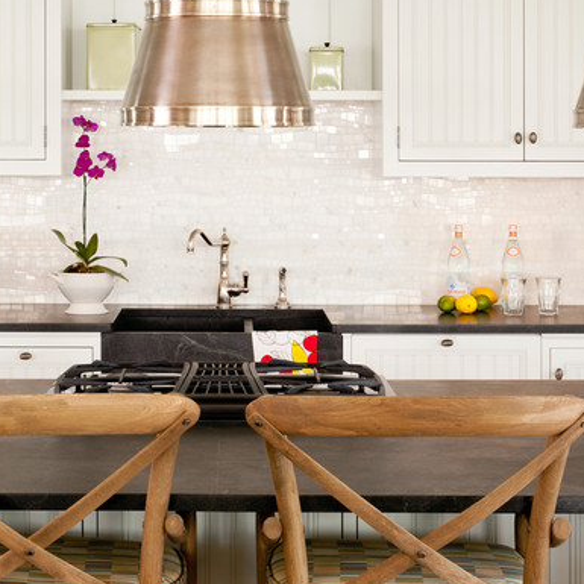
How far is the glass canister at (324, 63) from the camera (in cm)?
442.6
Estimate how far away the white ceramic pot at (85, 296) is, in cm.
431.2
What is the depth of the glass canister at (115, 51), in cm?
438.7
